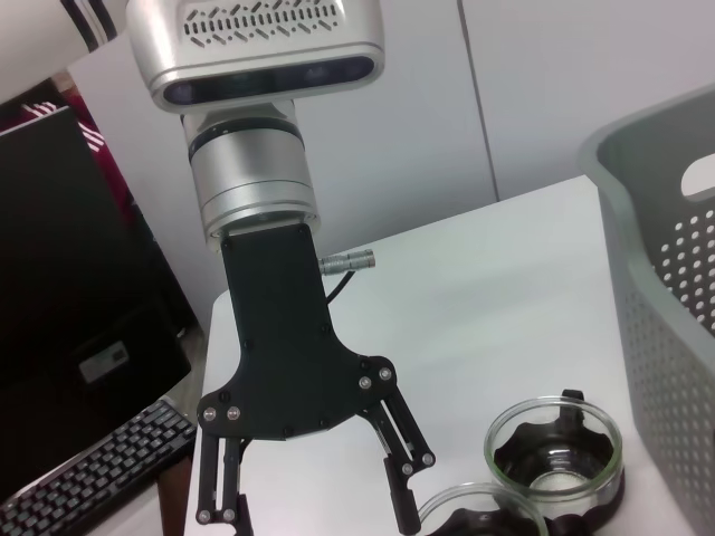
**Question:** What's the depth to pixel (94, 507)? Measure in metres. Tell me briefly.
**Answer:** Close to 0.794m.

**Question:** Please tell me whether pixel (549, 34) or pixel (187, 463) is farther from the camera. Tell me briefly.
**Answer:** Pixel (187, 463) is farther.

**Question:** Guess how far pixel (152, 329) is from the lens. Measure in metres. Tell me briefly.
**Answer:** It's about 0.774m away.

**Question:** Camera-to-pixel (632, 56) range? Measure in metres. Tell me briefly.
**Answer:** Estimated at 0.710m.

